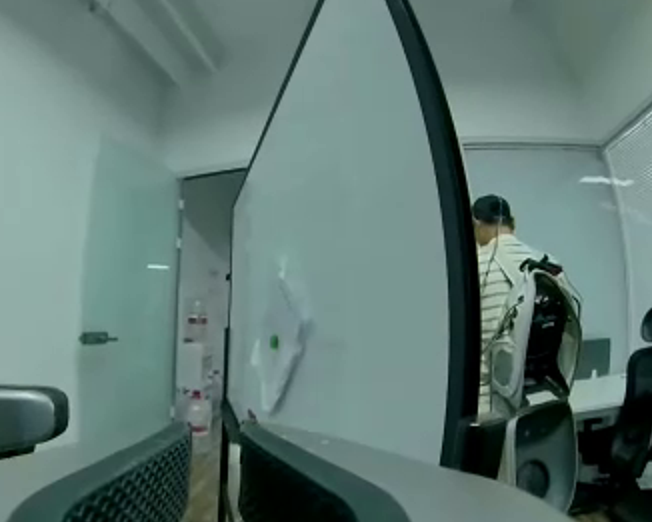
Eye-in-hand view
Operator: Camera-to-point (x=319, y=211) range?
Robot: 0.45 m
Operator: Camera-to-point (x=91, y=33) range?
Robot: 1.42 m
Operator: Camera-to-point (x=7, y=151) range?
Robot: 0.88 m
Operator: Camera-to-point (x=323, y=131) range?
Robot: 0.43 m
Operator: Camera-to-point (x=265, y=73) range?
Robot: 2.32 m
